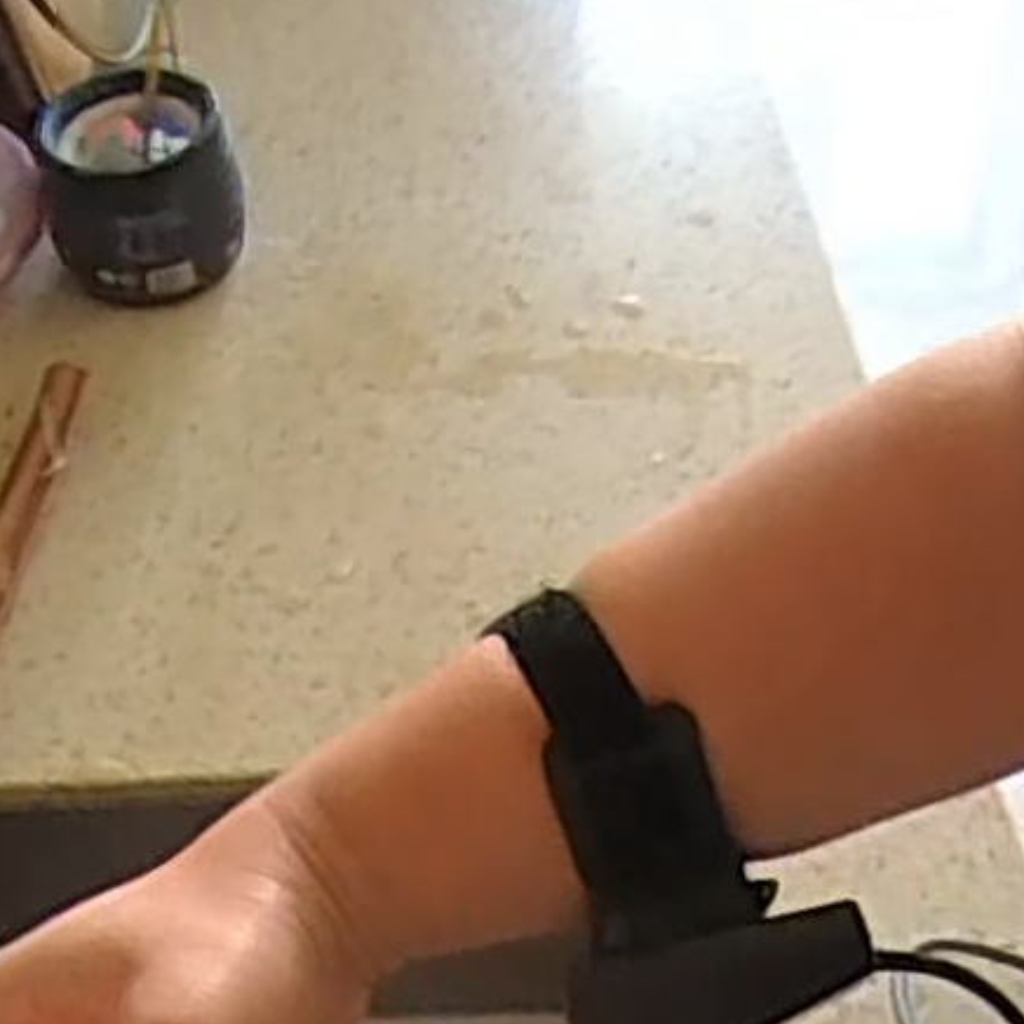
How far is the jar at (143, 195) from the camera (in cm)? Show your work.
Endpoints: (140, 67), (140, 307)
Physical size ≈ 12.7 cm
Apparent size = 307 − 67 = 240 px
Focal length ≈ 1620 px
Depth = focal length × physical size ÷ apparent size = 1620 × 12.7 ÷ 240 = 85.7 cm
